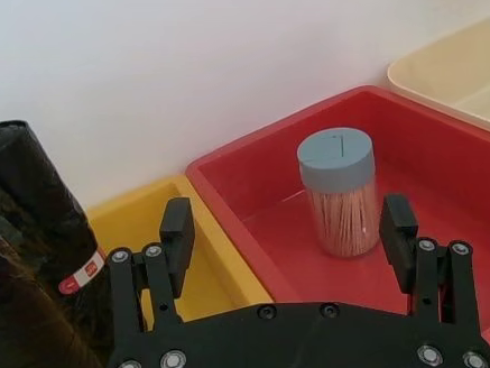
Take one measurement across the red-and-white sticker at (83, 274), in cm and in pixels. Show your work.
Actual size ≈ 3.2 cm
Opposite edges: (63, 293), (102, 258)
Size in the image = √((102 - 63)² + (293 - 258)²) = 52 px
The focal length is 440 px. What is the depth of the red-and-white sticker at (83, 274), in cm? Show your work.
Distance = focal length · actual size / size in the image = 440 · 3.2 / 52 = 27.1 cm
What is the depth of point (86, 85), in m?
0.294
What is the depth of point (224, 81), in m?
0.340
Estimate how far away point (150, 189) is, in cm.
33.7
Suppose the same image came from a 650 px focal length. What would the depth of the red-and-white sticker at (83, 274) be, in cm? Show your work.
Distance = focal length · actual size / size in the image = 650 · 3.2 / 52 = 40.0 cm
